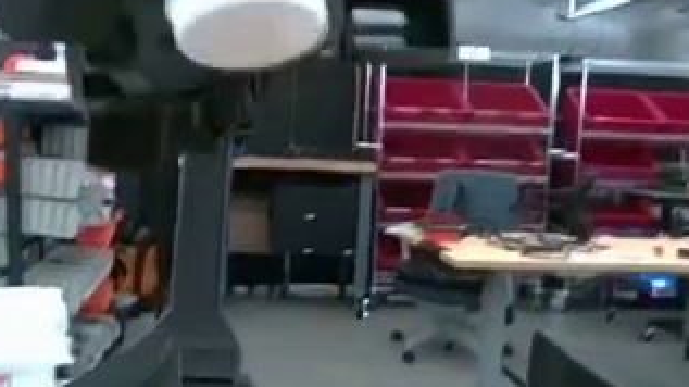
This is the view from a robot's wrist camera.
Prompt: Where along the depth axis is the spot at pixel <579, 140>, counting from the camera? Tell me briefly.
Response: It's roughly 4.47 metres from the lens.

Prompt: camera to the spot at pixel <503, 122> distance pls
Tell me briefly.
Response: It's about 4.49 metres away.

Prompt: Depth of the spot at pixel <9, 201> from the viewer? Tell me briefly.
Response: 2.36 metres from the camera.

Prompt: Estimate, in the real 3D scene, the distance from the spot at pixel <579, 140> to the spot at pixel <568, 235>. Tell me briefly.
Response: ~1.72 metres

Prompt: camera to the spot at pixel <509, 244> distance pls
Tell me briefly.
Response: It's roughly 2.61 metres from the lens.

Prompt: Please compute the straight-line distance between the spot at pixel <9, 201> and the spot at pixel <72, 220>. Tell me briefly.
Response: It comes to 0.28 metres.

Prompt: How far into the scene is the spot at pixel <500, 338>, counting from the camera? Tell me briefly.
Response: It's roughly 2.79 metres from the lens.

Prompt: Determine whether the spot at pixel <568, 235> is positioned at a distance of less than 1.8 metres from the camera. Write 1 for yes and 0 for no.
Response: 0

